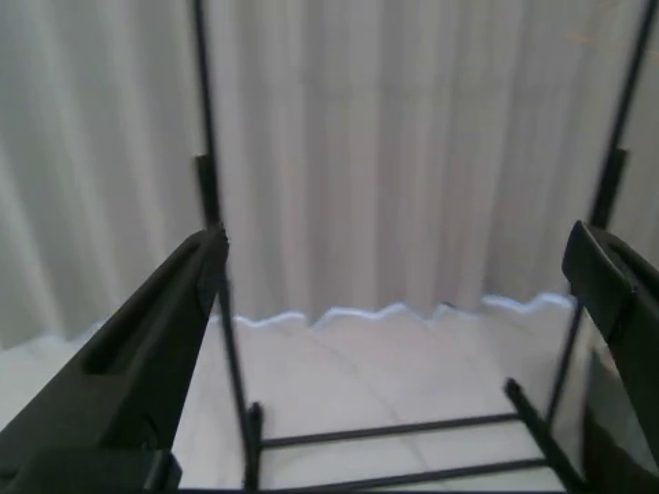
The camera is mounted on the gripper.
The point at [326, 232] is at a depth of 1.5 m.
Judging by eye, the point at [578, 146] is 1.4 m from the camera.
From the viewpoint of this photo, the point at [422, 221] is 1.5 m away.
Measured point to point, the point at [309, 338] and the point at [530, 232] are 0.8 m apart.
Looking through the camera, the point at [530, 232] is about 1.5 m away.
